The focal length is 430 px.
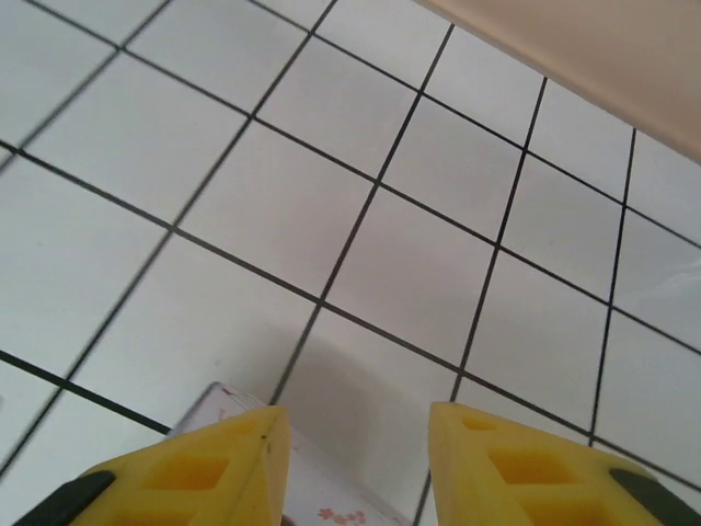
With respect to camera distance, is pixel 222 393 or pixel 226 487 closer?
pixel 226 487

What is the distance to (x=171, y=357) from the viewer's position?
234 millimetres

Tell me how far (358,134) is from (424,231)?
0.288ft

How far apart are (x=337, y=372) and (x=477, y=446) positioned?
190mm

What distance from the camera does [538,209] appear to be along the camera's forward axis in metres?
0.340

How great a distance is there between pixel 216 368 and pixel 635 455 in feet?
0.908

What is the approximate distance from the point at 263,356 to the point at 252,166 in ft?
0.414

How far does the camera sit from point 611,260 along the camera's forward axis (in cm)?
34.2

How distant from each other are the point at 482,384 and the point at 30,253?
0.902ft

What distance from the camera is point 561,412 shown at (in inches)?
11.15

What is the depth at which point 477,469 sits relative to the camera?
0.206 ft

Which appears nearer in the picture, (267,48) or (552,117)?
(267,48)

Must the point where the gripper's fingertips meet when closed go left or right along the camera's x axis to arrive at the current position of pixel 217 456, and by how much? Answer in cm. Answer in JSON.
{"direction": "left", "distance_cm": 2.4}

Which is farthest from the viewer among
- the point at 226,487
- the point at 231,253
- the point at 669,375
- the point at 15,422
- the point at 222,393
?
the point at 669,375

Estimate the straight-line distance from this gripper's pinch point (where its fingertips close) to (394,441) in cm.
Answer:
17.1

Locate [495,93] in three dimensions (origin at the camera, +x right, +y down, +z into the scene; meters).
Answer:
(0.127, -0.151, 0.375)

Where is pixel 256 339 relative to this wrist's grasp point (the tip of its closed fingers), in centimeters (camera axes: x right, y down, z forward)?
(-5.6, 0.7, 15.6)

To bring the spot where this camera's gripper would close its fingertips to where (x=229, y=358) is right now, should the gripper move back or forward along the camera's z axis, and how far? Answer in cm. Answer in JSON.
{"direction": "forward", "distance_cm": 14.8}

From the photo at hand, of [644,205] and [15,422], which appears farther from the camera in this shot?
[644,205]

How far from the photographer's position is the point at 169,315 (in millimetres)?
241

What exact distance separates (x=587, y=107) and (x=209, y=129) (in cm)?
34.1

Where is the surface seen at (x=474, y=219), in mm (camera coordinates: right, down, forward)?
(92, -35, 320)

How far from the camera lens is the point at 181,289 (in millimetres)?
248

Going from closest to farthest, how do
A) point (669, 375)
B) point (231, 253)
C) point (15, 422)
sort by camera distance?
1. point (15, 422)
2. point (231, 253)
3. point (669, 375)

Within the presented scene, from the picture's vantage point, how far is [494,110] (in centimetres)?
36.7

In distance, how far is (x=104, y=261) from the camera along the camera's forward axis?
24.2 cm

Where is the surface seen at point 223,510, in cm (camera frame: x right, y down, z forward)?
(-1.6, 3.1, 5.5)
